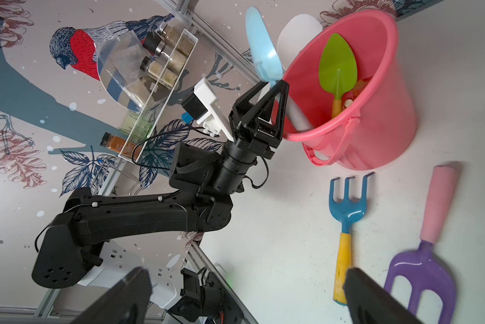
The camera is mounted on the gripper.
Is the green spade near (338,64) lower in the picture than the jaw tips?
no
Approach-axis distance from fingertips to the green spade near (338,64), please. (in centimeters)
35.5
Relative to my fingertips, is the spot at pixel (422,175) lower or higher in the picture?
higher
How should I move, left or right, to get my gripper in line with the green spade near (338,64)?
right
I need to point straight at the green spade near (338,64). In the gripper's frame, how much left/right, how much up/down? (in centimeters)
17.0 to the right; 7.4 up
